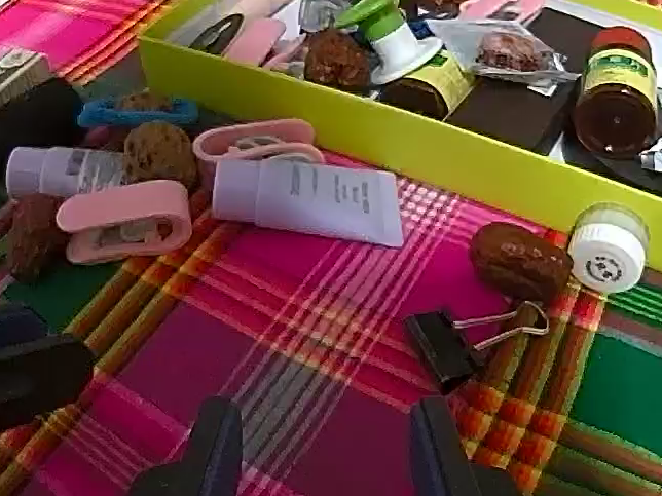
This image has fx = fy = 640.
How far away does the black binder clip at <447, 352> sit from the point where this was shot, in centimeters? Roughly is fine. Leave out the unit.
19
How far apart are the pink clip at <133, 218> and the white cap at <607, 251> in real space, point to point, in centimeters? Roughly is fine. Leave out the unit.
16
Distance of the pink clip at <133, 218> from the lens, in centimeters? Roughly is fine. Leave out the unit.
21
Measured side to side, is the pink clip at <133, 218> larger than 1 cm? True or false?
True
